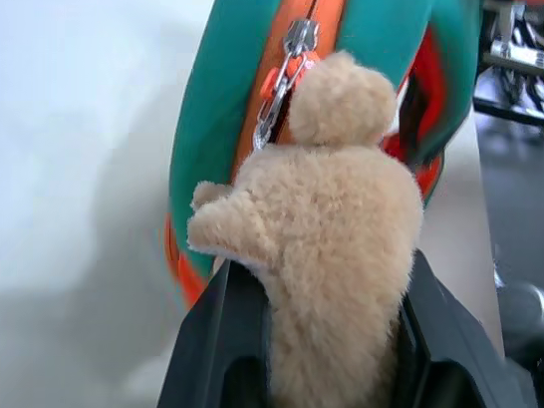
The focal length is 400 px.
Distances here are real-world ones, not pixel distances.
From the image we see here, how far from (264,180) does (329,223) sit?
1.6 centimetres

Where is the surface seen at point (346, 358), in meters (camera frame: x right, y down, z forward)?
(0.012, 0.024, 0.060)

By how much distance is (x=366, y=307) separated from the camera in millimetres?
60

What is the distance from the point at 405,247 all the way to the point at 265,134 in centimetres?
4.0

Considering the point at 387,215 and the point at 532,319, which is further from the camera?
the point at 532,319

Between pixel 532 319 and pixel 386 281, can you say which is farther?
pixel 532 319

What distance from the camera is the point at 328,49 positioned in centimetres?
9.5

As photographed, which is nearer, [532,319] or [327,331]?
[327,331]

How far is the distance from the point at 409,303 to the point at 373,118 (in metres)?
0.035

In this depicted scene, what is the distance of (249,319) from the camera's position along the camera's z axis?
6.0 cm

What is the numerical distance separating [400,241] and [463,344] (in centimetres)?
1.9

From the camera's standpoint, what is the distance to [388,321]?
6.0 cm

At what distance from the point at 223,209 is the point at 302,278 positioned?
0.064ft

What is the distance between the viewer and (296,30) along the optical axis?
0.095 m

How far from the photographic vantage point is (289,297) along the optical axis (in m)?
0.063

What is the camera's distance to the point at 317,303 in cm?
6.1

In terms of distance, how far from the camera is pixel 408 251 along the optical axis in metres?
0.068

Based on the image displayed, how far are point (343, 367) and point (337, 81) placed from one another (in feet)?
0.172

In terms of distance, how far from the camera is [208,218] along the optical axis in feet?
0.237

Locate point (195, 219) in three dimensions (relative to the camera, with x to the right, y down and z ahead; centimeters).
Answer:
(-1.4, 0.3, 7.4)

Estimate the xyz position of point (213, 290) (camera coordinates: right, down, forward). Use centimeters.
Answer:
(-1.0, 1.5, 6.8)

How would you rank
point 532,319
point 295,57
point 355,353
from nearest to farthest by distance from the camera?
point 355,353 → point 295,57 → point 532,319

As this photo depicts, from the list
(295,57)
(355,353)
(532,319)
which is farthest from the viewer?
(532,319)
